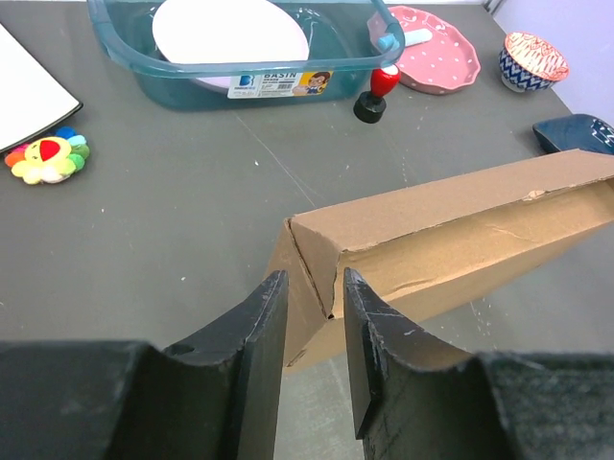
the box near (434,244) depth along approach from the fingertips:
2.0 inches.
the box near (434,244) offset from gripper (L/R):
Right: 2.7 inches.
